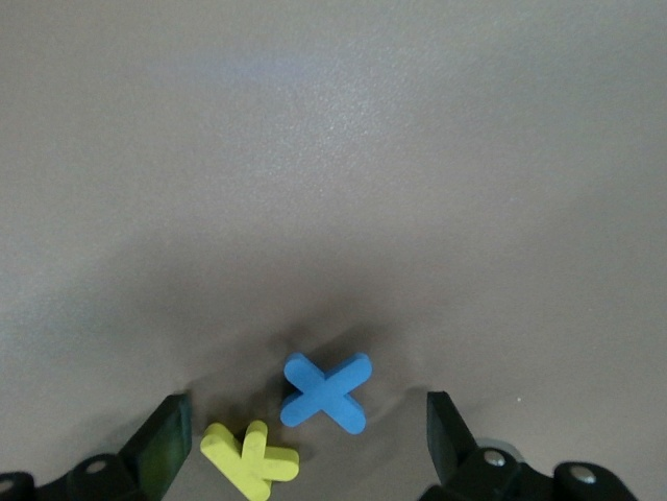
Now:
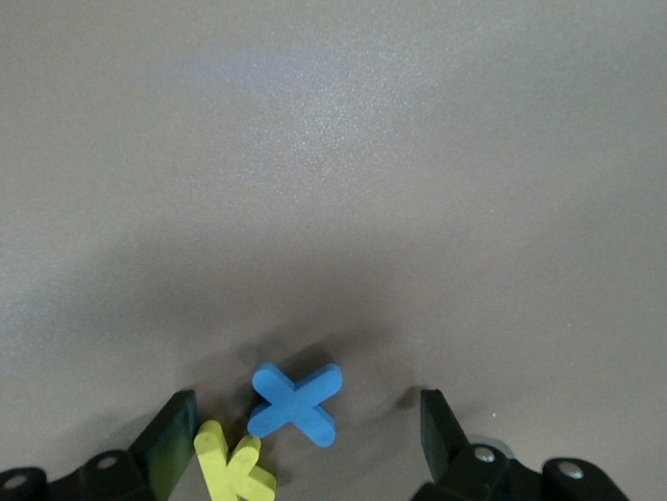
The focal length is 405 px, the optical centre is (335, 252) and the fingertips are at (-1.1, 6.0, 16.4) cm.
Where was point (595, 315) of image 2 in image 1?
[604, 308]
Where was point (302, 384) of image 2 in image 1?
[331, 374]
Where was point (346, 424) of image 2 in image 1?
[375, 411]
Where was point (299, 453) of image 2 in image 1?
[330, 441]
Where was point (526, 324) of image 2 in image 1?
[535, 319]
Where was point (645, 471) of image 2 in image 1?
[654, 469]
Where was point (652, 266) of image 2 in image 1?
[664, 255]
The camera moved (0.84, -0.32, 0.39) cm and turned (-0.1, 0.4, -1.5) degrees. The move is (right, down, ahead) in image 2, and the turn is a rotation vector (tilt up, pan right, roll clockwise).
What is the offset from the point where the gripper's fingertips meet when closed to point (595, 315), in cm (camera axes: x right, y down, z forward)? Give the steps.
In image 1: (604, 308)
Lens distortion: too large to triangulate
Estimated depth ~ 15.4 cm
Right of the camera ~ 10.0 cm
Down from the camera ~ 2.5 cm
From the fingertips = (right, down, depth) - fingertips = (10.0, 2.5, 15.4) - (-1.1, 6.0, 16.4) = (11.1, -3.5, -1.0) cm
Between the fingers? no
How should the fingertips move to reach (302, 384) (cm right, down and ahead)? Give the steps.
In image 1: (331, 374)
Lens distortion: small
Without the rotation = (331, 374) rotated by (0.1, -0.4, 1.5) degrees = (325, 373)
Shift in x = 325 - 302 = 23 px
Pixels from centre = 325 - 335 = -10 px
Depth = (focal length * move right - pixels from centre * move ahead) / shift = (405 * 0.84 - (-10) * 0.39) / 23 = (340.2 - (-3.9)) / 23 = 344.1 / 23 = 15.0 cm
Right of the camera = (x - centre x) * depth / focal length = (302 - 335) * 15.0 / 405 = -1.2 cm
Down from the camera = (y - centre y) * depth / focal length = (384 - 252) * 15.0 / 405 = 4.9 cm
From the fingertips = (right, down, depth) - fingertips = (-1.2, 4.9, 15.0) - (-1.1, 6.0, 16.4) = (-0.1, -1.1, -1.4) cm
Between the fingers? maybe
